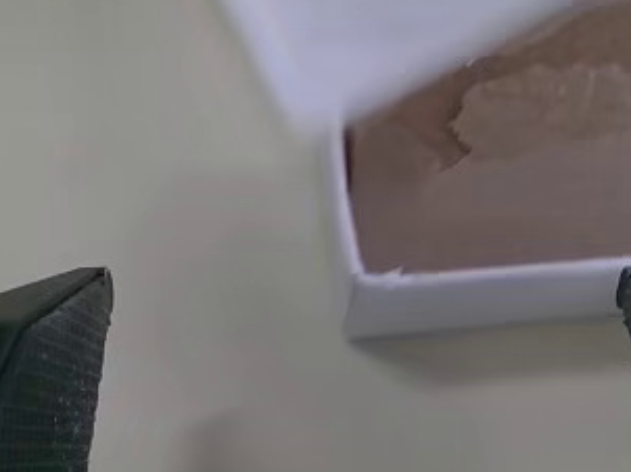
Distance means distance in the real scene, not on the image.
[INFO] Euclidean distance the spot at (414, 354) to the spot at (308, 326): 1.8 cm
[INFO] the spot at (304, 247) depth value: 14.0 cm
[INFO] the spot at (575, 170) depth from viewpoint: 14.8 cm
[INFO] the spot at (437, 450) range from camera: 12.4 cm
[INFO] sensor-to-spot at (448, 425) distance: 12.6 cm
